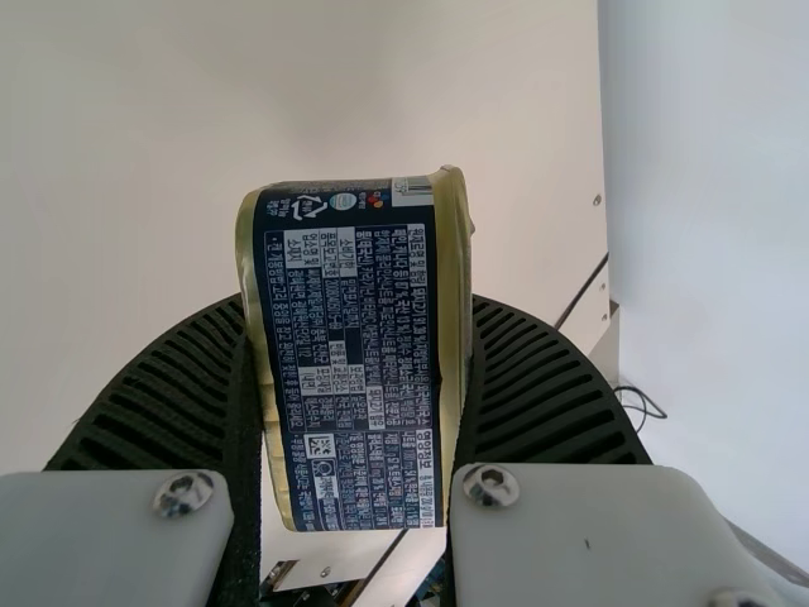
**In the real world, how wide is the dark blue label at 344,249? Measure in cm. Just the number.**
3.7

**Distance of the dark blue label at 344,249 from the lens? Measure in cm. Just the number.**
10.4

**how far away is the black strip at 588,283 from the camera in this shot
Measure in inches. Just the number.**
30.6

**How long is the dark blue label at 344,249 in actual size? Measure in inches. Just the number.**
3.4

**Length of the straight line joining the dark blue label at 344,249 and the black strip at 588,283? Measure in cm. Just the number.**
73.7

